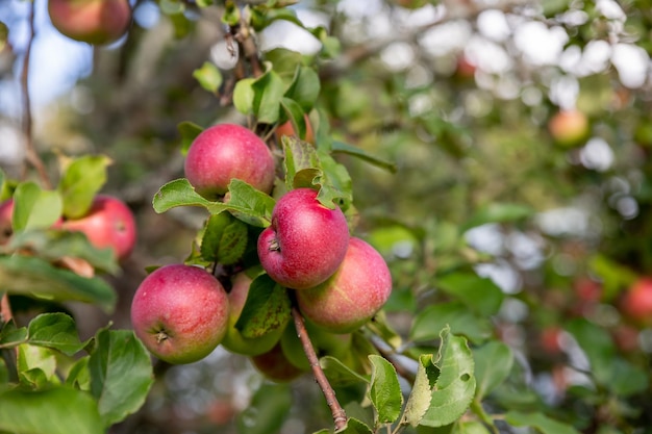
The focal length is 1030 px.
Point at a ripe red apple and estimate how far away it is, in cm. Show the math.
Location: (180, 313)
Edges: (167, 265), (194, 361)
Apparent size = sqrt((194 - 167)**2 + (361 - 265)**2) = 100 px
Real size ~ 7.0 cm
Distance = focal length * real size / apparent size = 1030 * 7.0 / 100 = 72.1 cm
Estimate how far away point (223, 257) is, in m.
0.744
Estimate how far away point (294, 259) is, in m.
0.687
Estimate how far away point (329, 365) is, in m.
0.728
